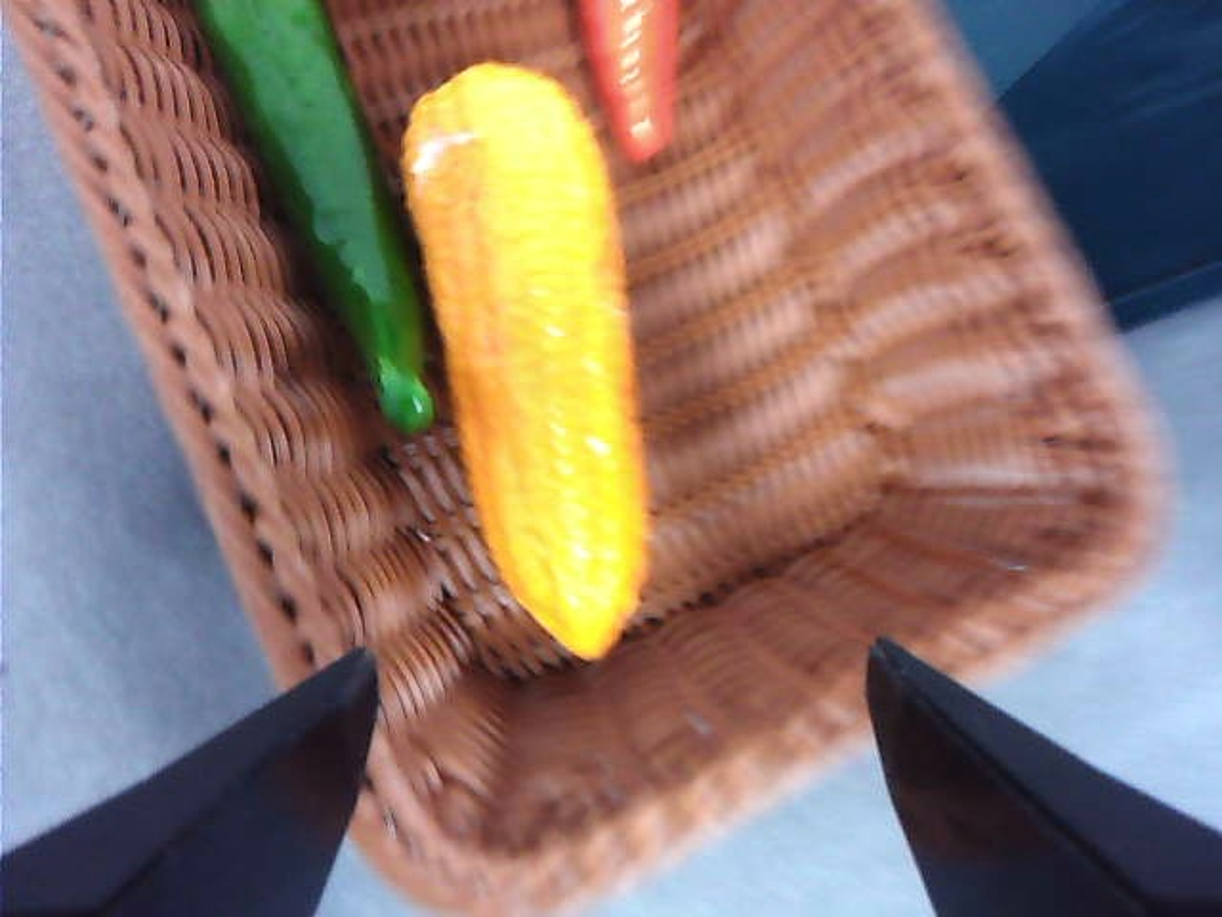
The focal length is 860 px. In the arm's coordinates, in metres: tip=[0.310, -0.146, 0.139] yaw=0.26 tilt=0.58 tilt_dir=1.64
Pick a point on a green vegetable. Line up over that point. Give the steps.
Green vegetable: pixel (273, 46)
Spot straight below the gripper: (589, 659)
Gap right in the picture ~ -0.079 m
Gap up in the picture ~ 0.148 m
Picture right, in the arm's axes = (cos(yaw), sin(yaw)) = (cos(0.26), sin(0.26)) = (0.966, 0.257)
Picture up, in the arm's axes = (-sin(yaw), cos(yaw)) = (-0.257, 0.966)
Move = gap right * picture right + gap up * picture up = -0.079 * (0.966, 0.257) + 0.148 * (-0.257, 0.966) = (-0.114, 0.123) m
Target = tip + move = (0.310, -0.146) + (-0.114, 0.123) = (0.196, -0.023) m
Distance to move = sqrt((-0.114)**2 + 0.123**2) = 0.168 m
Lined up before the move (within 0.02 m)? 0.168 >= 0.02, so no
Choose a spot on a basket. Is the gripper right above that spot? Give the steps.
Basket: pixel (898, 430)
Spot straight below the gripper: (589, 659)
Gap right in the picture ~ 0.089 m
Gap up in the picture ~ 0.061 m
Picture right, in the arm's axes = (cos(yaw), sin(yaw)) = (cos(0.26), sin(0.26)) = (0.966, 0.257)
Picture up, in the arm's axes = (-sin(yaw), cos(yaw)) = (-0.257, 0.966)
Move = gap right * picture right + gap up * picture up = 0.089 * (0.966, 0.257) + 0.061 * (-0.257, 0.966) = (0.070, 0.082) m
Target = tip + move = (0.310, -0.146) + (0.070, 0.082) = (0.380, -0.064) m
Distance to move = sqrt(0.070**2 + 0.082**2) = 0.108 m
Lined up (within 0.02 m)? 0.108 >= 0.02, so no
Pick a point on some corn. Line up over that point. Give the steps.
Corn: pixel (510, 205)
Spot straight below the gripper: (589, 659)
Gap right in the picture ~ -0.020 m
Gap up in the picture ~ 0.100 m
Picture right, in the arm's axes = (cos(yaw), sin(yaw)) = (cos(0.26), sin(0.26)) = (0.966, 0.257)
Picture up, in the arm's axes = (-sin(yaw), cos(yaw)) = (-0.257, 0.966)
Move = gap right * picture right + gap up * picture up = -0.020 * (0.966, 0.257) + 0.100 * (-0.257, 0.966) = (-0.045, 0.091) m
Target = tip + move = (0.310, -0.146) + (-0.045, 0.091) = (0.265, -0.055) m
Distance to move = sqrt((-0.045)**2 + 0.091**2) = 0.102 m
Lined up before the move (within 0.02 m)? 0.102 >= 0.02, so no
